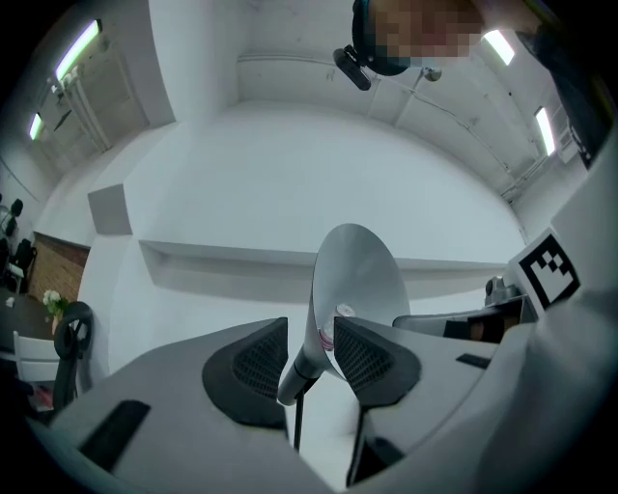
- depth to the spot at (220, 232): 0.448 m.
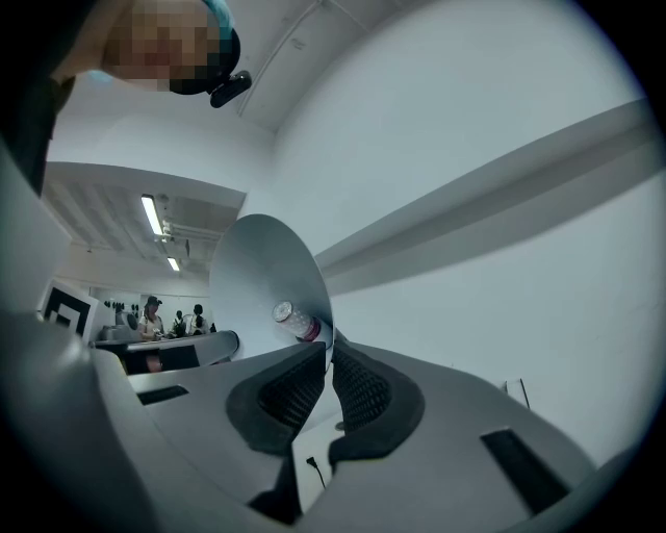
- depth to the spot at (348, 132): 0.539 m.
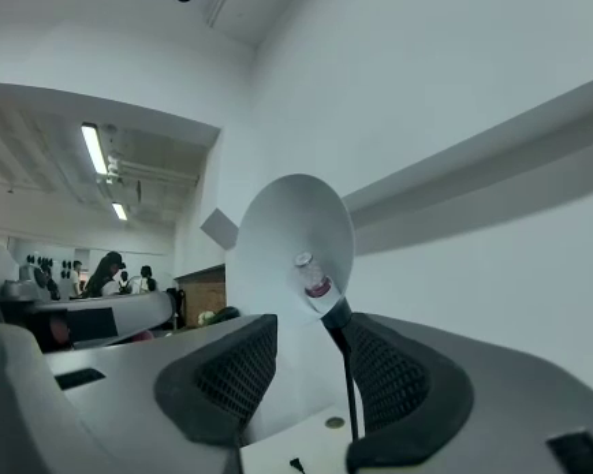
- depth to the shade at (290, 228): 0.206 m.
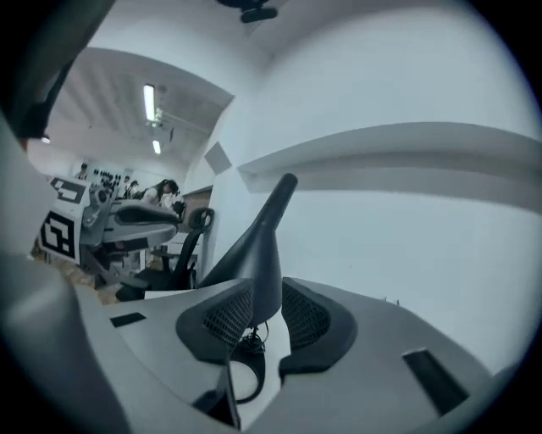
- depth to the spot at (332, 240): 0.484 m.
